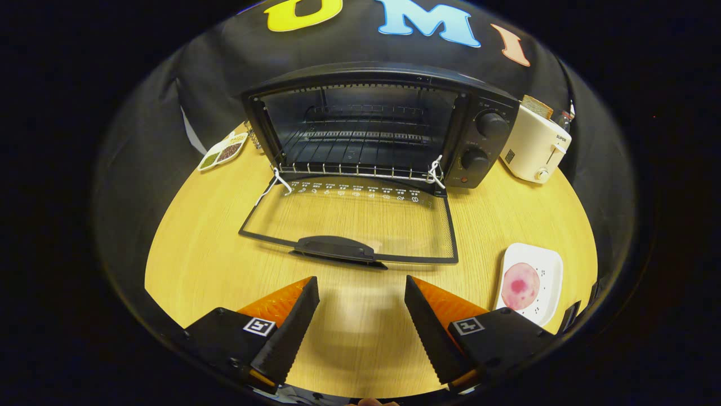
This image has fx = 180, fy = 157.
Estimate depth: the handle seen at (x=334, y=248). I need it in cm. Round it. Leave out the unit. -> 16
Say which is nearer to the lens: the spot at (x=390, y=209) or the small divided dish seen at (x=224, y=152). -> spot at (x=390, y=209)
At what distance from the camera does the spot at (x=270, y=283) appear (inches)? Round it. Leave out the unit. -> 7
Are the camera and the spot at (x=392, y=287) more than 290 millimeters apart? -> no
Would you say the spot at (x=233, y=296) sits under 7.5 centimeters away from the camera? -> no
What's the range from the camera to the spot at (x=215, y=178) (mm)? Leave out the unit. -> 294
